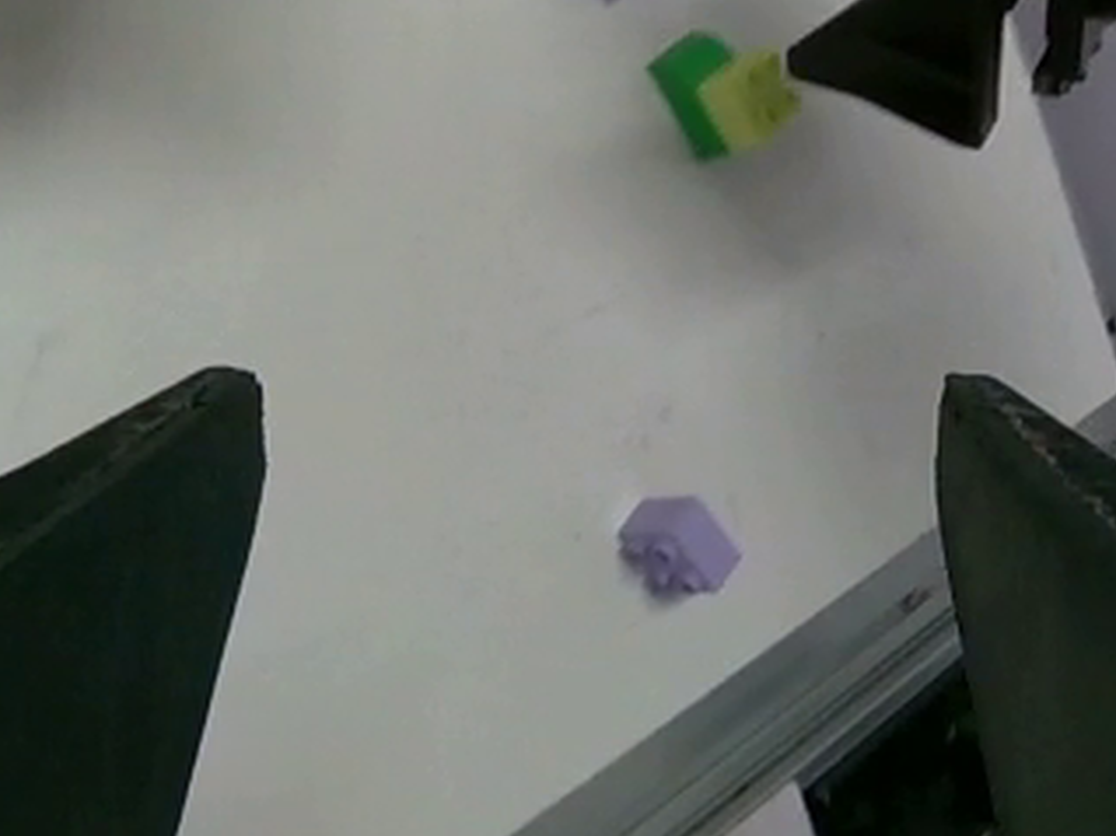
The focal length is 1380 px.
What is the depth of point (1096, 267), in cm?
80.3
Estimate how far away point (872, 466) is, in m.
0.62
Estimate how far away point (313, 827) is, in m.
0.42
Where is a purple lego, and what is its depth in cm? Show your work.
Location: (680, 547)
Edges: (641, 502), (711, 589)
Apparent size = sqrt((711 - 641)**2 + (589 - 502)**2) = 112 px
Real size ~ 4.2 cm
Depth = focal length * real size / apparent size = 1380 * 4.2 / 112 = 51.8 cm
